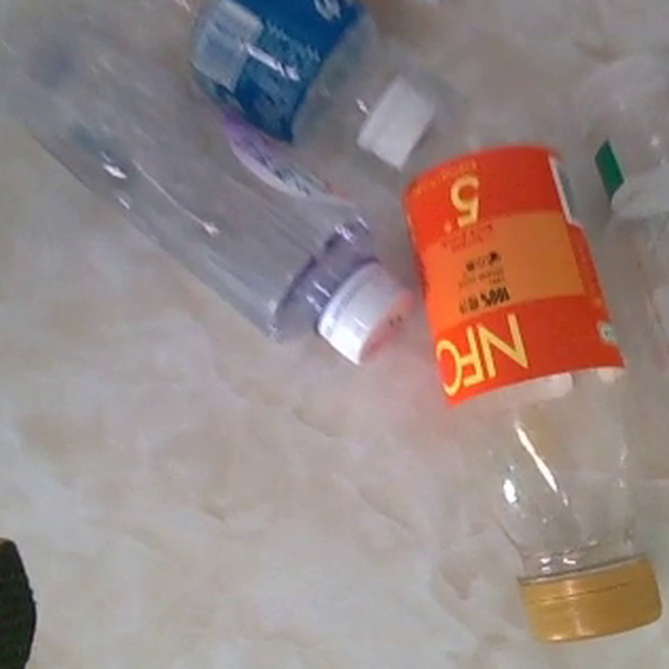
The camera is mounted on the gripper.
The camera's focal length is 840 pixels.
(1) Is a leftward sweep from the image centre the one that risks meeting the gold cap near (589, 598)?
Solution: no
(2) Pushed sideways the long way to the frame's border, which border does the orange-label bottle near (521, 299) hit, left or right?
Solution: left
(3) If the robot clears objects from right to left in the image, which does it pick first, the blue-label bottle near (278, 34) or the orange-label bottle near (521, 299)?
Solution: the orange-label bottle
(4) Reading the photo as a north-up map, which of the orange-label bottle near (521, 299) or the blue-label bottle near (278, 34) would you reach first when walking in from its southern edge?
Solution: the orange-label bottle
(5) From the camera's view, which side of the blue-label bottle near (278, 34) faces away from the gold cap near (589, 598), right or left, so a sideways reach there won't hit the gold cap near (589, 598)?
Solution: left
